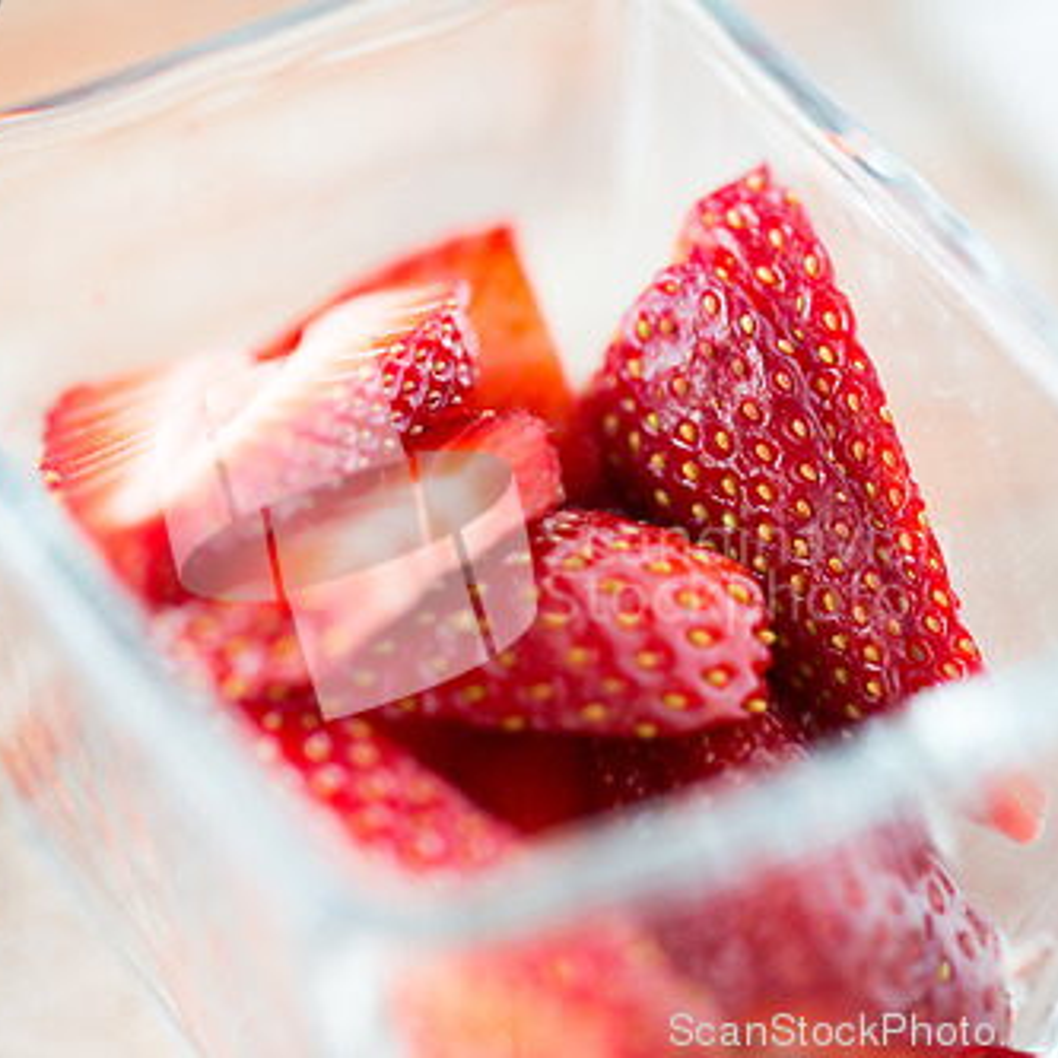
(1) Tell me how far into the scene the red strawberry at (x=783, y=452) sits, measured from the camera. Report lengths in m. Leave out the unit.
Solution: 0.180
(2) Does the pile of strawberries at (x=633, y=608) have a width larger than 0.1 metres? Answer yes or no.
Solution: no
